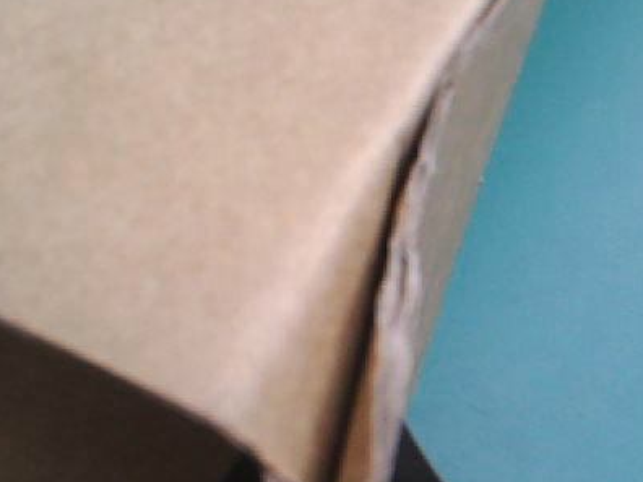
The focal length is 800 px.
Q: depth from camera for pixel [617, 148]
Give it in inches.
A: 12.9 inches from the camera.
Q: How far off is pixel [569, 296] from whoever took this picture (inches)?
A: The depth is 11.5 inches.
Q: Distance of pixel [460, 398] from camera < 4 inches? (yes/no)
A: no
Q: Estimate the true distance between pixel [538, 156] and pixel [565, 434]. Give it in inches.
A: Close to 4.5 inches.
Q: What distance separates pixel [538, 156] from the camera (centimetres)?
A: Roughly 32.6 centimetres.
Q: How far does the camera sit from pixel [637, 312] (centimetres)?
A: It's roughly 29.0 centimetres from the lens.
